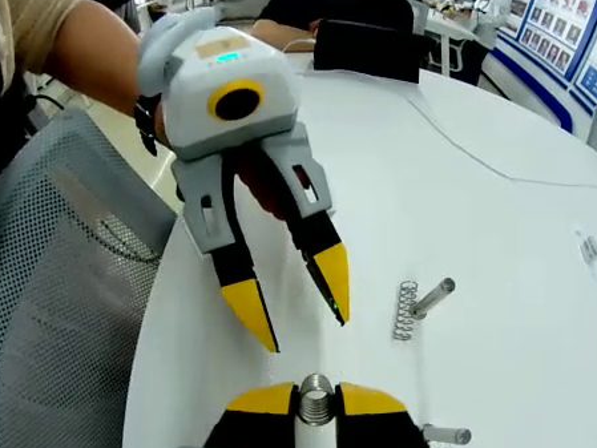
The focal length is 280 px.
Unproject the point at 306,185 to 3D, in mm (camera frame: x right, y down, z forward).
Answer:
(5, -24, 171)

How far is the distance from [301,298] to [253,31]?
0.635 m

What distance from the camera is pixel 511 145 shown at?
1.359ft

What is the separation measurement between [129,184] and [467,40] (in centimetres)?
246.5

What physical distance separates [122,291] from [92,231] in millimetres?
74

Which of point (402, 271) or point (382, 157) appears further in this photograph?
point (382, 157)

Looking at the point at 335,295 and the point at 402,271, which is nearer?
the point at 335,295

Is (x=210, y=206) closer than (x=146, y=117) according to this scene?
Yes

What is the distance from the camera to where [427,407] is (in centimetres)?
17.0

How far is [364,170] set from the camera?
0.326m

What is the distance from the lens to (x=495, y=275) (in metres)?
0.244

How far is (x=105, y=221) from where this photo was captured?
0.227m

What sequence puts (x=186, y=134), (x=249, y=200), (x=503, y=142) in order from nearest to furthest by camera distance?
(x=186, y=134)
(x=249, y=200)
(x=503, y=142)

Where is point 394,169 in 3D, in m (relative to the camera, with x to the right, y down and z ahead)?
(0.118, -0.070, 0.330)

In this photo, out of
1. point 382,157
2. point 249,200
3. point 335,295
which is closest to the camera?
point 335,295

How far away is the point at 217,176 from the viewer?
162 millimetres

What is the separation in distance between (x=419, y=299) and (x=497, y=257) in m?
0.127

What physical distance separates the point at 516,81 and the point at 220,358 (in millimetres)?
3658

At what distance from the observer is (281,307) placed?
0.726 ft

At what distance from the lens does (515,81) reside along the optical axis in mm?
2184

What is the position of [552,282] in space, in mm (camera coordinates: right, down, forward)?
(319, 64, 239)

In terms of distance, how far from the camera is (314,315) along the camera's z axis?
218 mm

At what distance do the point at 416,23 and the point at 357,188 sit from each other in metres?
1.036
